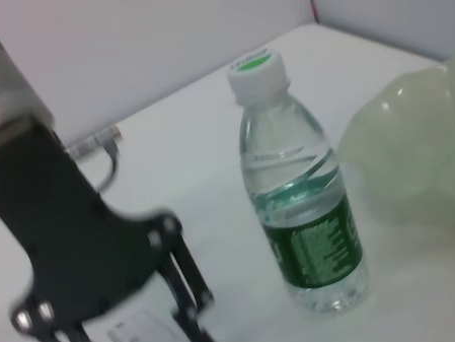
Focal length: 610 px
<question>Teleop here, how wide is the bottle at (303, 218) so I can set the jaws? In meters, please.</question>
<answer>0.058 m.</answer>
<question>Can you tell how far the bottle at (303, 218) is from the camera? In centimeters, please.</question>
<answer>37.2 cm.</answer>
